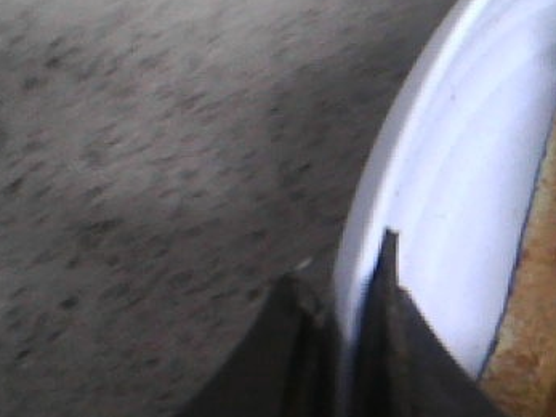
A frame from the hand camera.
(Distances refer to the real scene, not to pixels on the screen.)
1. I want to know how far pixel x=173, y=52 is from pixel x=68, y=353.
7.1cm
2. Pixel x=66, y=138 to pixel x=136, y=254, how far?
2.9cm
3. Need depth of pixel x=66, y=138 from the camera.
17.5cm
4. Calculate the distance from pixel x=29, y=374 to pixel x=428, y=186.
9.0cm
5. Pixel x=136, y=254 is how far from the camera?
17.8cm
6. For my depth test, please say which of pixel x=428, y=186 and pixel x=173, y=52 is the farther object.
Pixel x=173, y=52
